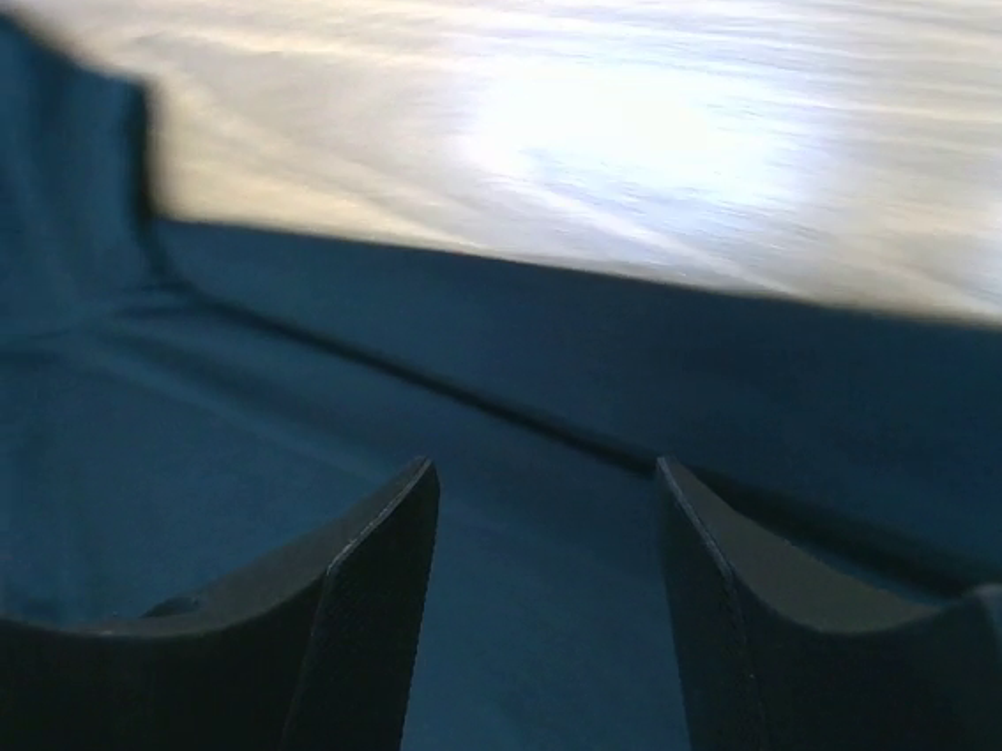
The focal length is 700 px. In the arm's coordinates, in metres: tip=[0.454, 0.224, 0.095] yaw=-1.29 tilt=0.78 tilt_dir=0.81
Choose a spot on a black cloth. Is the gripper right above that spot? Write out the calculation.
Black cloth: pixel (214, 384)
Going straight down, the gripper lands at: (656, 398)
Offset right in the picture ≈ -0.198 m
Offset up in the picture ≈ -0.013 m
Picture right, in the arm's axes = (cos(yaw), sin(yaw)) = (cos(-1.29), sin(-1.29)) = (0.277, -0.961)
Picture up, in the arm's axes = (-sin(yaw), cos(yaw)) = (0.961, 0.277)
Move = offset right × picture right + offset up × picture up = -0.198 × (0.277, -0.961) + (-0.013) × (0.961, 0.277) = (-0.067, 0.187) m
Goal = tip + move = (0.454, 0.224) + (-0.067, 0.187) = (0.387, 0.411) m
Distance to move = √((-0.067)² + 0.187²) = 0.199 m
Lined up (within 0.02 m)? 0.199 ≥ 0.02, so no
